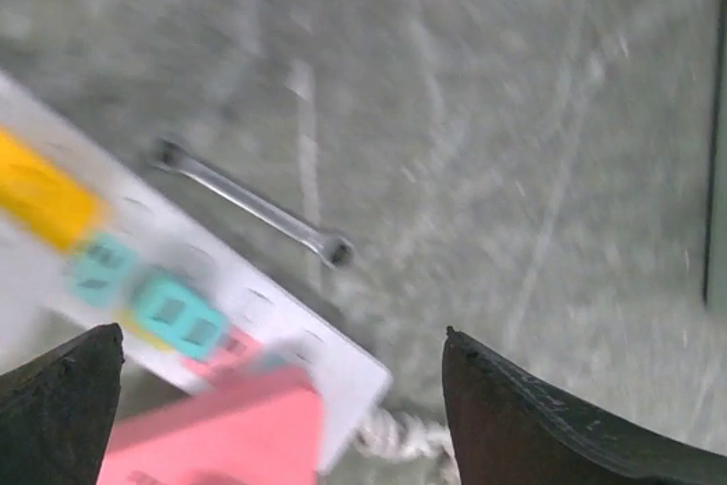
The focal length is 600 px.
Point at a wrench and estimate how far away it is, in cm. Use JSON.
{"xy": [171, 159], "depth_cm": 33.5}
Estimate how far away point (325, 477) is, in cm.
39.8
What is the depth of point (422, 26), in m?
0.380
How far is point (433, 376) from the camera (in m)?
0.419
